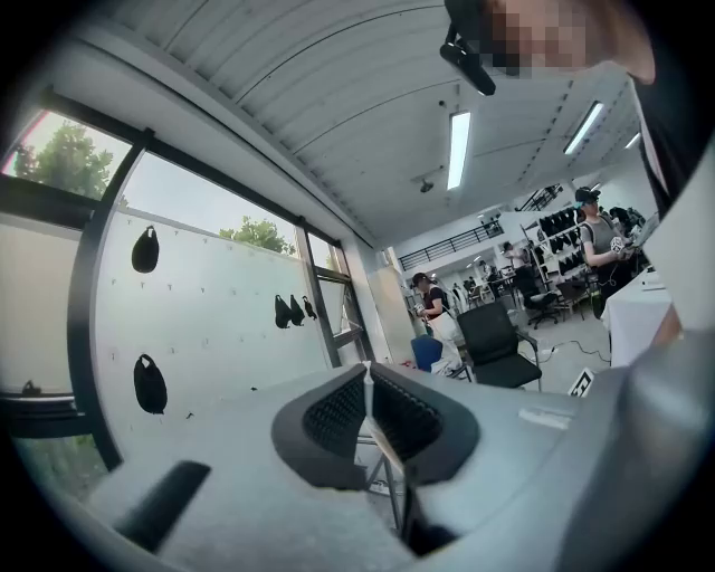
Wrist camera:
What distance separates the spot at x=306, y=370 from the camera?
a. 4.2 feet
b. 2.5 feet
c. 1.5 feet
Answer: a. 4.2 feet
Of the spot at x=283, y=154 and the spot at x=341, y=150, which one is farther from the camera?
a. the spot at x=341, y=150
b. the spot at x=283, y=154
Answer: a. the spot at x=341, y=150
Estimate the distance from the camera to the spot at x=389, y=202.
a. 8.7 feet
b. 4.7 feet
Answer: a. 8.7 feet
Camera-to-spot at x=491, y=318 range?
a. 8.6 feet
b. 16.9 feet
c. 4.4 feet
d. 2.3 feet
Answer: c. 4.4 feet
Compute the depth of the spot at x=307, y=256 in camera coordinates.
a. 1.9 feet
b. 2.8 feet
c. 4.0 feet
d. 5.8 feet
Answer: d. 5.8 feet
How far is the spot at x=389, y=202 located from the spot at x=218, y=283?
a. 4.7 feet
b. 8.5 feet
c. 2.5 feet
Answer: b. 8.5 feet
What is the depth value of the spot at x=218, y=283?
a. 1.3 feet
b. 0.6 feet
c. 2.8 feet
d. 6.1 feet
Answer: c. 2.8 feet
